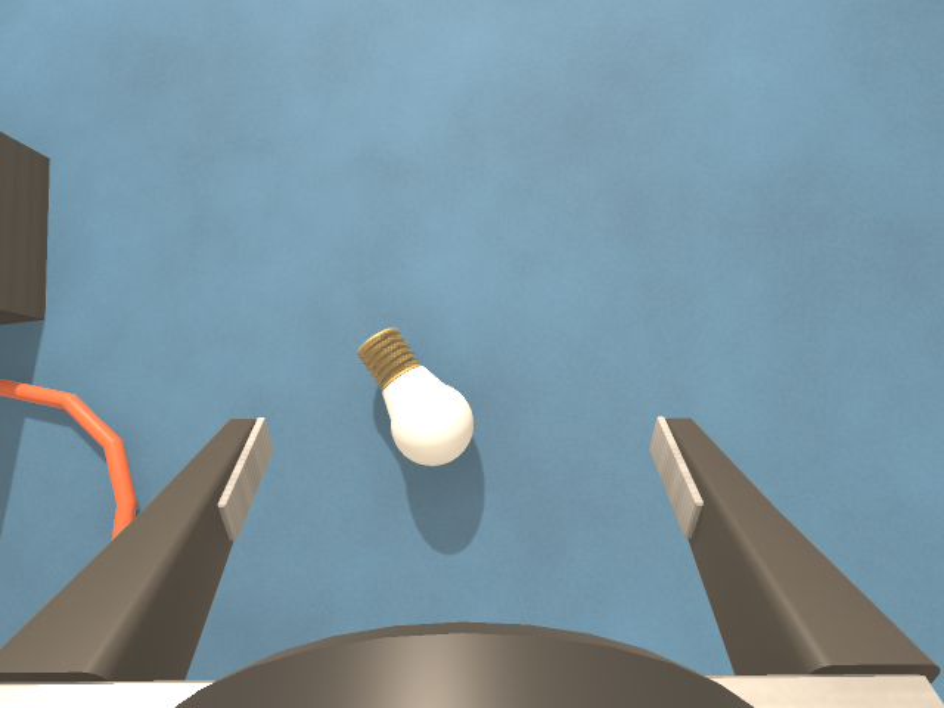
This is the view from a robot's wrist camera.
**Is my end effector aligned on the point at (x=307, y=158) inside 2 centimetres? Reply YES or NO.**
NO

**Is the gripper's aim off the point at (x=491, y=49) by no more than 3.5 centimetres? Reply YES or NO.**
NO

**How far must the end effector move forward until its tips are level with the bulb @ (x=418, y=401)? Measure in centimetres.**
2.6 centimetres

